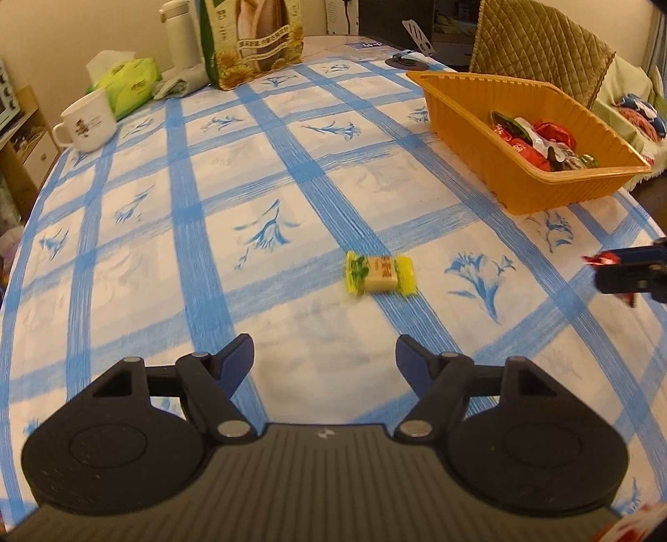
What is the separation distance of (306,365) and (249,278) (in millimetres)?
75

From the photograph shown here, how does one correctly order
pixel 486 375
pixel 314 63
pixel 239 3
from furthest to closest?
1. pixel 314 63
2. pixel 239 3
3. pixel 486 375

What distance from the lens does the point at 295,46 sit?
0.482m

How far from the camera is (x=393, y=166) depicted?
28.3 cm

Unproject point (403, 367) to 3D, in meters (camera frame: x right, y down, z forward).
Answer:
(0.034, 0.045, 0.125)

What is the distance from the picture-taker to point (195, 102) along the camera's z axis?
1.395 ft

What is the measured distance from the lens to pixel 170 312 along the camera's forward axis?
19.7 cm

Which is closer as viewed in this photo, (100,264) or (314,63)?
(100,264)

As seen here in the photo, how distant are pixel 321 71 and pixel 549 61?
0.655 m

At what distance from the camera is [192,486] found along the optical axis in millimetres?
41

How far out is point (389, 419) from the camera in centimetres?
15.1

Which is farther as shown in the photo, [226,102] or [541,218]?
[226,102]

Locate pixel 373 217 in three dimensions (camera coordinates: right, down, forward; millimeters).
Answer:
(38, -36, 241)

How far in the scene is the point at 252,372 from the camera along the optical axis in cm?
17.1

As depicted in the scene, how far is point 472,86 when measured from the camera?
1.007ft

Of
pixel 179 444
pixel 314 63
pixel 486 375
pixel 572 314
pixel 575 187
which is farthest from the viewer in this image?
pixel 314 63

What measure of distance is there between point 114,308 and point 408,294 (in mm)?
218

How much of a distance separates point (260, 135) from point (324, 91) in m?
0.151

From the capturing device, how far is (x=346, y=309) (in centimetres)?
19.4

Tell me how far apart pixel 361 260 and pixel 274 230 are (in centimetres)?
7.6

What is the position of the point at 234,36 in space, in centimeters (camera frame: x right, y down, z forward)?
(-14.3, -35.7, 37.9)

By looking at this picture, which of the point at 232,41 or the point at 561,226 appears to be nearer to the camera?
the point at 561,226

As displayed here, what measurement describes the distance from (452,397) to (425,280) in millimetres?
140
